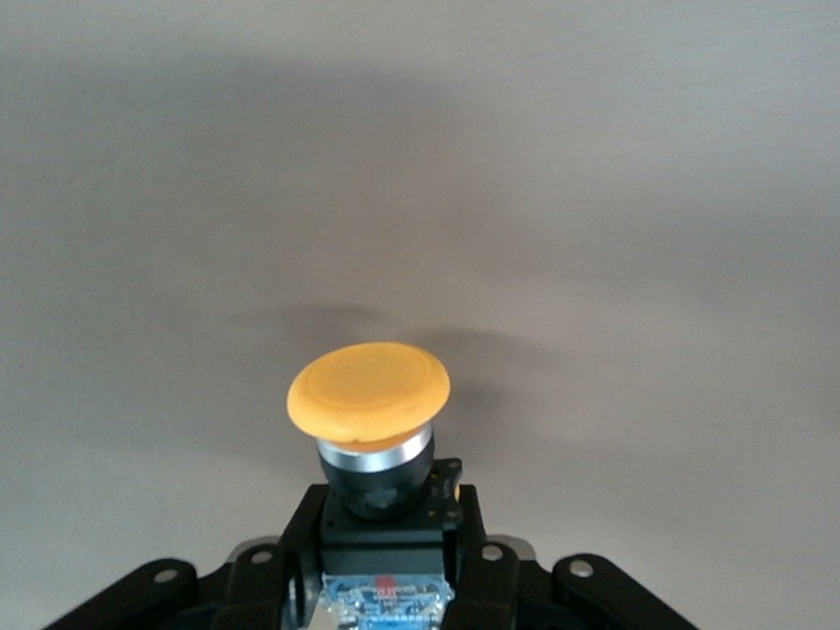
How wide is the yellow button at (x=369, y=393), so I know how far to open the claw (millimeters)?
37 millimeters, roughly.
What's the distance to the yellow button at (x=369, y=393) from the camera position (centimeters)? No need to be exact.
It's about 11 centimeters away.
